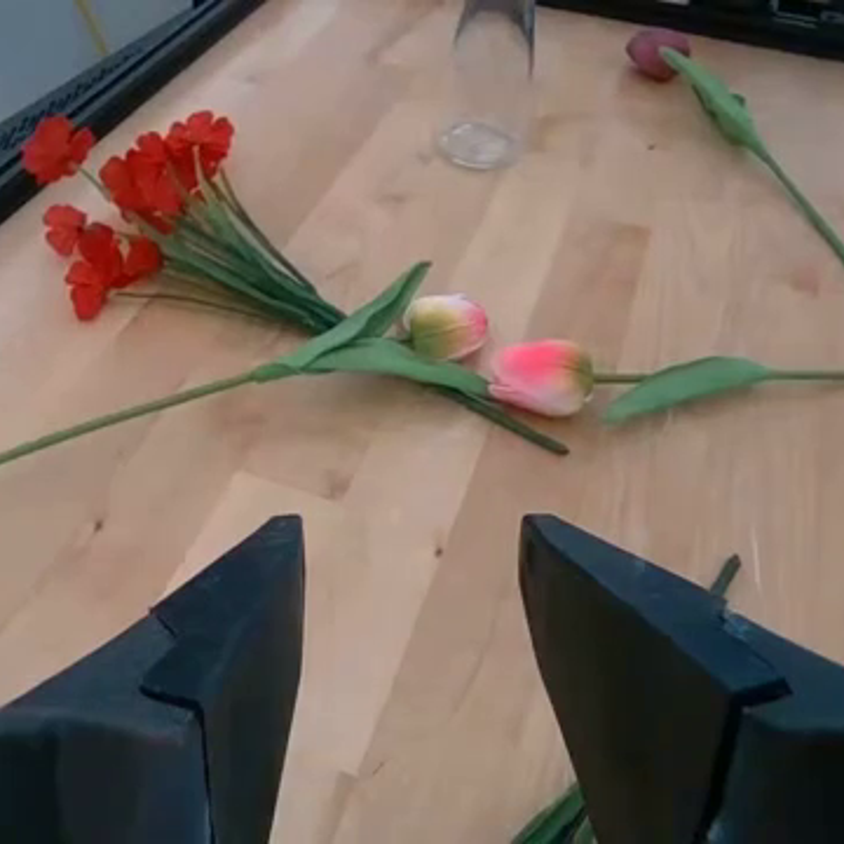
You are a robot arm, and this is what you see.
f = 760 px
(1) If one arm comes in from the left edge of the photo and another from the right, which arm is nearer to the long green leaf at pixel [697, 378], left or right?
Solution: right
(2) To tap the long green leaf on the edge farthest from the gripper, which edge should the gripper aim for, left or right as seen by the camera?
Solution: right
